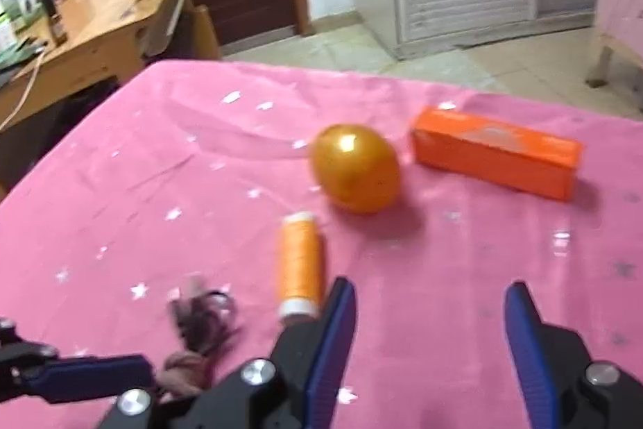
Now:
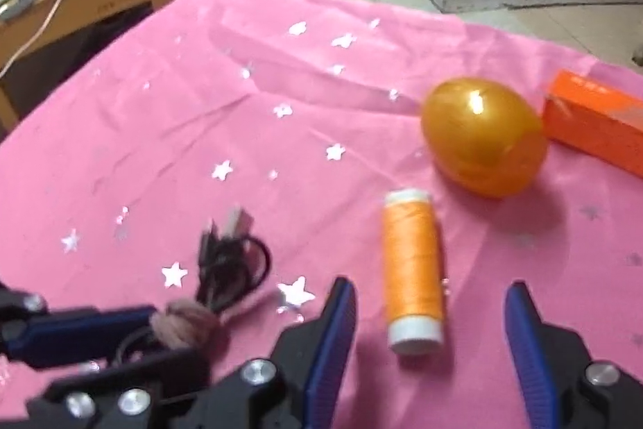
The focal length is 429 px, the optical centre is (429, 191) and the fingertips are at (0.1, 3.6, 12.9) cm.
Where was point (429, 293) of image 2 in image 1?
[306, 283]
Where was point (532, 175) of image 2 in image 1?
[393, 193]
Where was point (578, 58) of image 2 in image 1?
[458, 92]
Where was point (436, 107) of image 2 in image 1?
[317, 149]
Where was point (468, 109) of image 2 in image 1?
[338, 148]
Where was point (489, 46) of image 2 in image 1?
[381, 94]
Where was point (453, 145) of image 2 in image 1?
[329, 177]
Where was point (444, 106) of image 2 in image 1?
[323, 148]
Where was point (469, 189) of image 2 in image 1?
[347, 209]
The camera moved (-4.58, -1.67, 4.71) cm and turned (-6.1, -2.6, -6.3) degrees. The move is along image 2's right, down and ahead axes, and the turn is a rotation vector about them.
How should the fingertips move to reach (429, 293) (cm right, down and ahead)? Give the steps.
In image 1: (306, 283)
Lens distortion: small
Without the rotation = (306, 283) rotated by (6.1, 2.6, 6.3) degrees = (322, 223)
Parallax in x = 322 - 429 = -107 px
Pixels from centre = 322 - 429 = -107 px
Depth = (focal length · move right - pixels from centre · move ahead) / parallax = (429 · (-4.58) - (-107) · 4.71) / (-107) = (-1964.82 - (-503.97)) / (-107) = -1460.85 / (-107) = 13.7 cm
Right of the camera = (x - centre x) · depth / focal length = (429 - 429) · 13.7 / 429 = 0.0 cm
Down from the camera = (y - centre y) · depth / focal length = (293 - 191) · 13.7 / 429 = 3.3 cm
From the fingertips = (right, down, depth) - fingertips = (0.0, 3.3, 13.7) - (0.1, 3.6, 12.9) = (-0.1, -0.3, 0.8) cm
Would closing now pinch that exact spot? maybe
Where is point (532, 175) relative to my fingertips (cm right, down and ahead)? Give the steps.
In image 1: (393, 193)
Lens distortion: small
Without the rotation = (393, 193) rotated by (6.1, 2.6, 6.3) degrees = (415, 144)
Parallax in x = 415 - 532 = -117 px
Pixels from centre = 415 - 429 = -14 px
Depth = (focal length · move right - pixels from centre · move ahead) / parallax = (429 · (-4.58) - (-14) · 4.71) / (-117) = (-1964.82 - (-65.94)) / (-117) = -1898.88 / (-117) = 16.2 cm
Right of the camera = (x - centre x) · depth / focal length = (532 - 429) · 16.2 / 429 = 3.9 cm
Down from the camera = (y - centre y) · depth / focal length = (175 - 191) · 16.2 / 429 = -0.6 cm
From the fingertips = (right, down, depth) - fingertips = (3.9, -0.6, 16.2) - (0.1, 3.6, 12.9) = (3.8, -4.2, 3.3) cm
Would closing now pinch that exact spot? no
